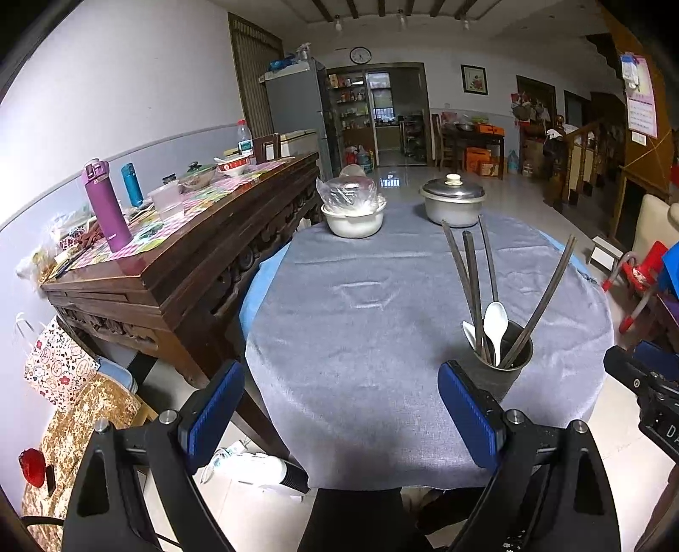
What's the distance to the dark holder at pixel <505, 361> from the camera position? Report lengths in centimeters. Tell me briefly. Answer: Estimated at 24.9cm.
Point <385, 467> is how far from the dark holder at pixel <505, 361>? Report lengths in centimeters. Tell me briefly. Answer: About 18.8cm apart.
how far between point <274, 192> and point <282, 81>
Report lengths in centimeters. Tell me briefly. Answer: The distance is about 269.9cm.
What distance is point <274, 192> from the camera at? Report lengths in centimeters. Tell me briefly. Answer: Around 69.6cm.
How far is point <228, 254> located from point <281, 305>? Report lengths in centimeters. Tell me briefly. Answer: 15.5cm or so.
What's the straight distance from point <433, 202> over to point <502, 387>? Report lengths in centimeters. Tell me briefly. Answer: approx 58.8cm
